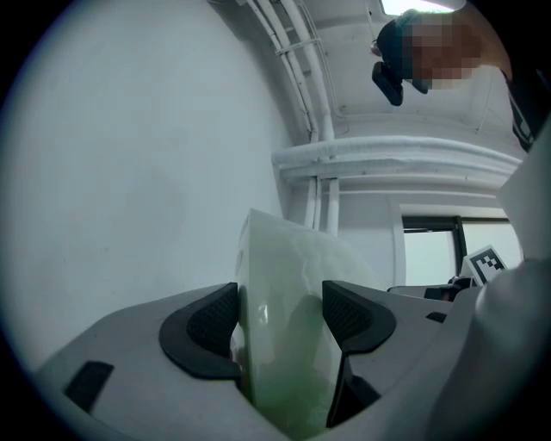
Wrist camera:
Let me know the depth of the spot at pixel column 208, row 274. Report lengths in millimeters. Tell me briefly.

The spot at pixel column 208, row 274 sits 573 millimeters from the camera.

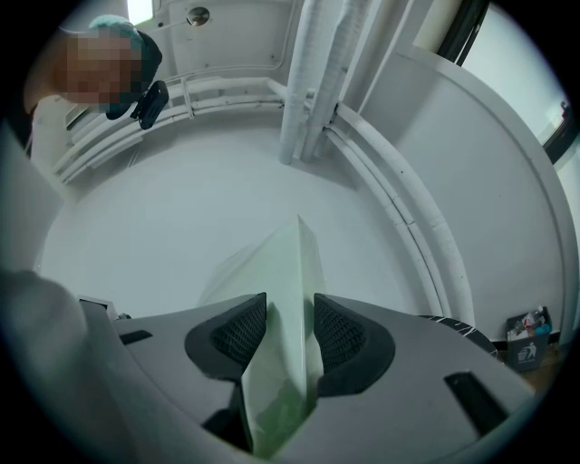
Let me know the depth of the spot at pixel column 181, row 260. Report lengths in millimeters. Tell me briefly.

The spot at pixel column 181, row 260 sits 648 millimeters from the camera.

